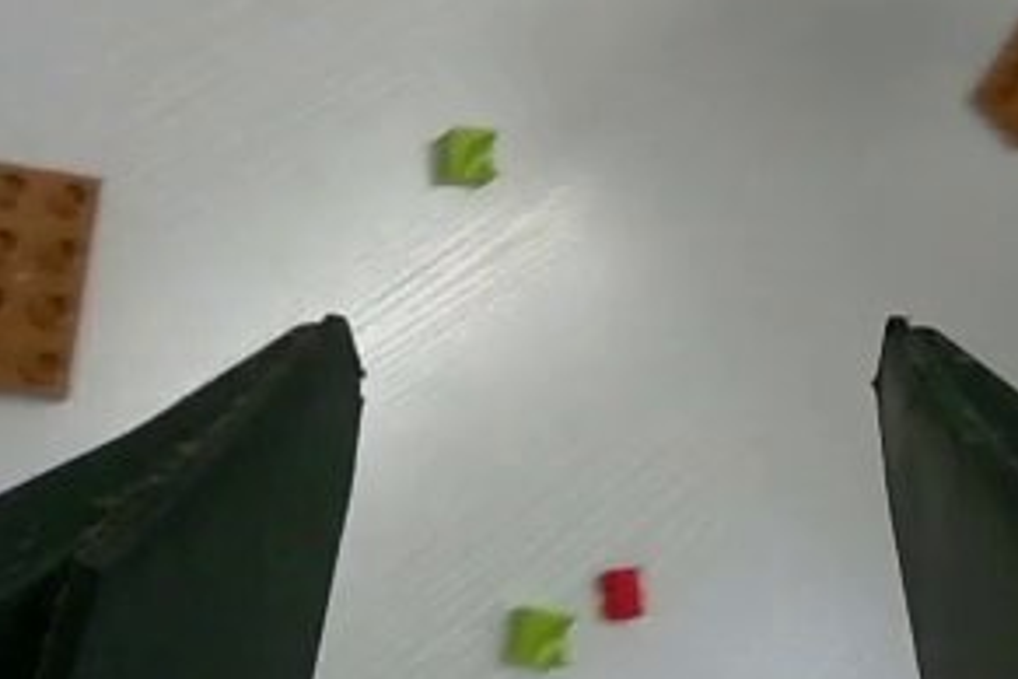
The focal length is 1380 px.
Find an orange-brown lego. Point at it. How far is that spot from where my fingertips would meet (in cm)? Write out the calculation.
Where the fingertips would meet: pixel (611, 358), depth ≈ 14.9 cm
Orange-brown lego: pixel (19, 306), depth ≈ 37.8 cm
Ahead = object depth - fingertip depth = 37.8 - 14.9 = 22.9 cm
Right of the fingertips ≈ -17.5 cm
Down from the fingertips ≈ 1.4 cm
Distance = sqrt(ahead^2 + right^2 + down^2) = sqrt(22.9^2 + (-17.5)^2 + 1.4^2) = 28.9 cm
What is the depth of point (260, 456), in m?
0.117
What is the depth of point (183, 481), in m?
0.100
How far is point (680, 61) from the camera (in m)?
0.511
